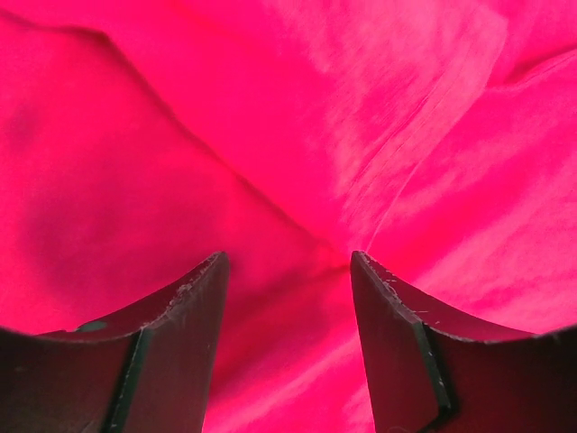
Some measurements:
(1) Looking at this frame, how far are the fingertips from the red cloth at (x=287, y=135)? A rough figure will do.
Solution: 2 inches
